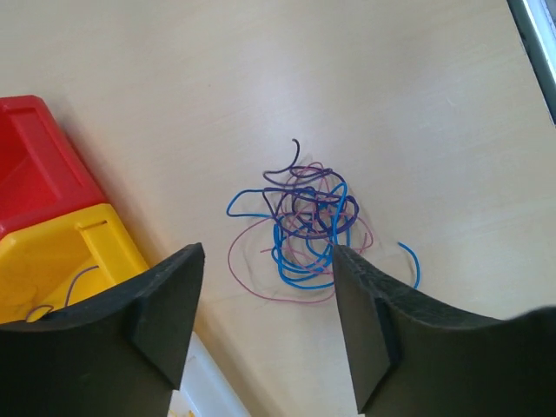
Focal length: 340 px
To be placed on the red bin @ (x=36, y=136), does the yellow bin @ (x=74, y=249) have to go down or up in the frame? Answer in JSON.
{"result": "up"}
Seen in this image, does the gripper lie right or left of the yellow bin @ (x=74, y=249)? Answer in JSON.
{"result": "right"}
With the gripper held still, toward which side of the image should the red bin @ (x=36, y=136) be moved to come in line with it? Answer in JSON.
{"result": "right"}
